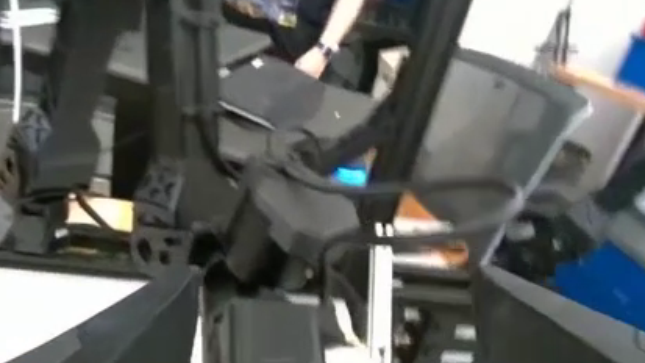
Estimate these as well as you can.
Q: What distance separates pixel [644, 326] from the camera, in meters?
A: 2.112 metres
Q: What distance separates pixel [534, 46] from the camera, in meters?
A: 3.096 metres
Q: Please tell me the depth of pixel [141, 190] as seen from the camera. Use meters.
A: 0.362 metres
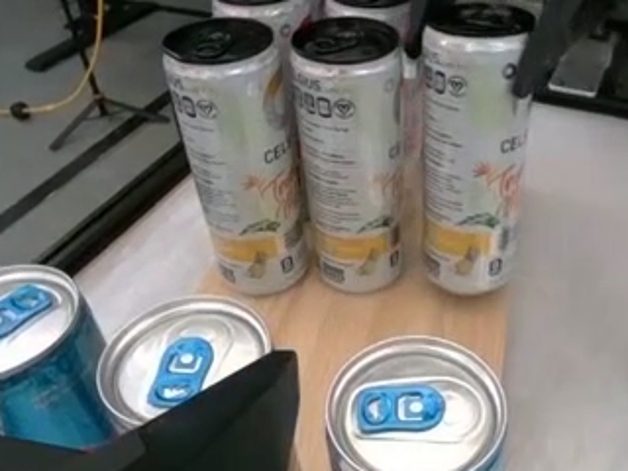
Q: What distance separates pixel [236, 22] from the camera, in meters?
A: 0.338 metres
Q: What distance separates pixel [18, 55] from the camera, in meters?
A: 2.915 metres
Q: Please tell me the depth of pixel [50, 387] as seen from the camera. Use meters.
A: 0.209 metres
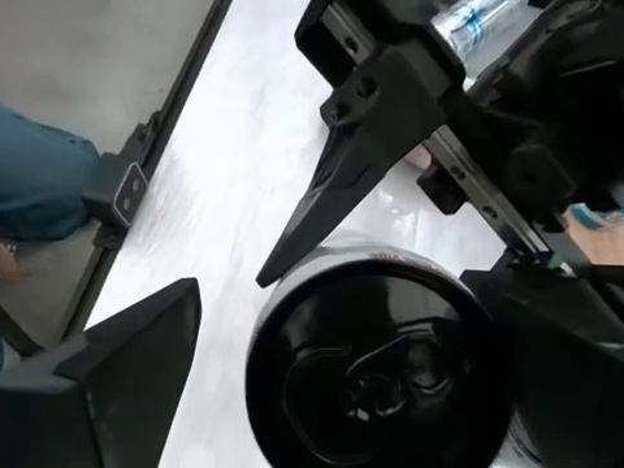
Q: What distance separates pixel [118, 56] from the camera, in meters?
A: 1.354 metres
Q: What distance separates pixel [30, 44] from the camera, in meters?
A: 1.314 metres
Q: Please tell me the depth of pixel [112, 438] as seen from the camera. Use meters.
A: 0.064 metres
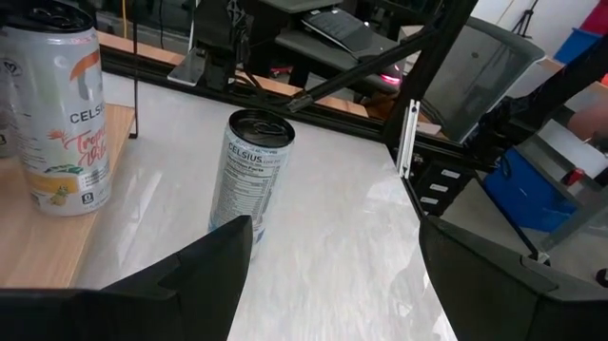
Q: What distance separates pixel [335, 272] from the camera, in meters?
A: 0.349 metres
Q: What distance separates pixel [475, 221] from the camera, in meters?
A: 1.948 metres
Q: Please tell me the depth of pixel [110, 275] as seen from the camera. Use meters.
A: 0.271 metres
